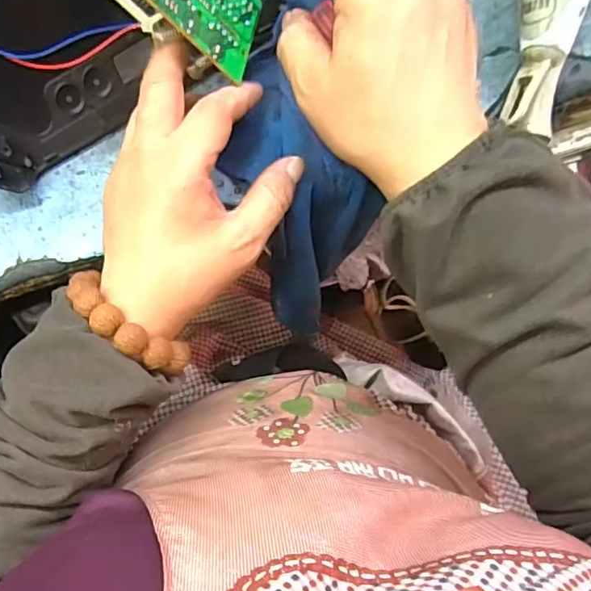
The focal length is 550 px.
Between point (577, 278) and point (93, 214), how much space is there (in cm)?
27.7

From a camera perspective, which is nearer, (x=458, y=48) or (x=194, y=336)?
(x=458, y=48)

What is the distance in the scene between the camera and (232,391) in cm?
40.5

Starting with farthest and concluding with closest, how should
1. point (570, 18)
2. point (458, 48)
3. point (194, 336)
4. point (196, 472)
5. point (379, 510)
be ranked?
point (194, 336)
point (570, 18)
point (458, 48)
point (196, 472)
point (379, 510)

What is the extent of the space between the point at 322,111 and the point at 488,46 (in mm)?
134

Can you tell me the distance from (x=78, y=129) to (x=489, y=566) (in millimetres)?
337

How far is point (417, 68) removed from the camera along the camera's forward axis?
0.320m

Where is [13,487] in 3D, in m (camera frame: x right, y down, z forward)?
(-0.161, 0.110, 0.278)

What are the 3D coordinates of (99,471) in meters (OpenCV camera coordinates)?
(-0.124, 0.111, 0.320)

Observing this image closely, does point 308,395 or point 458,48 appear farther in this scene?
point 308,395

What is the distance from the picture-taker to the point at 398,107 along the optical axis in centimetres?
32.2

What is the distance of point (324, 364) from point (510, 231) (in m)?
0.206

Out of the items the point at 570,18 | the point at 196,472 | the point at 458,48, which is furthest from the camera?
the point at 570,18

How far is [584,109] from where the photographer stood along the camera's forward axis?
1.379ft

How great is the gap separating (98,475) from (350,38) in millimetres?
282

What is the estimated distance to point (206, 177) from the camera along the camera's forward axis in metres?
0.306

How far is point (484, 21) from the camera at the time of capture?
41.1 centimetres

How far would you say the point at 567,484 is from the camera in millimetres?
333

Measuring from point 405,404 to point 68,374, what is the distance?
302 mm

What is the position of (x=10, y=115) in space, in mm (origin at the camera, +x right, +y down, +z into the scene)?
(-180, -112, 336)

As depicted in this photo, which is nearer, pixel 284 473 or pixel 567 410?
pixel 284 473

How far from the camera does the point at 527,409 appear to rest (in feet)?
1.087

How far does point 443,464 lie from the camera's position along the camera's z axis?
1.251ft
